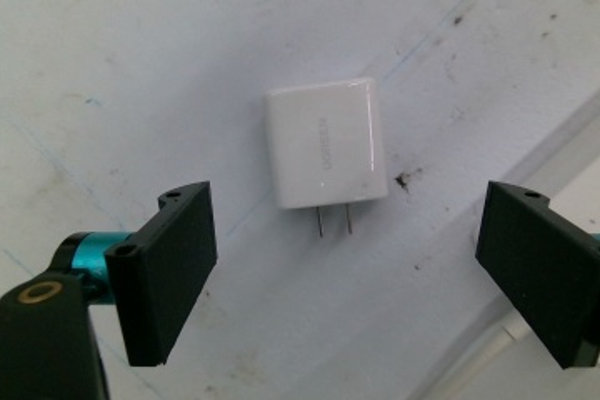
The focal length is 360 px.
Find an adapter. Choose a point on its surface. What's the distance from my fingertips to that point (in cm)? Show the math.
Where the fingertips would meet: pixel (346, 224), depth ≈ 11.4 cm
Adapter: pixel (324, 125), depth ≈ 14.0 cm
Ahead = object depth - fingertip depth = 14.0 - 11.4 = 2.6 cm
Right of the fingertips ≈ -0.6 cm
Down from the fingertips ≈ -3.6 cm
Straight-line distance = √(ahead² + right² + down²) = √(2.6² + (-0.6)² + (-3.6)²) = 4.5 cm
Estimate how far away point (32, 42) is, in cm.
17.0
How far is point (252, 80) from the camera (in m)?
0.168
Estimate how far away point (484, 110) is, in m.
0.165
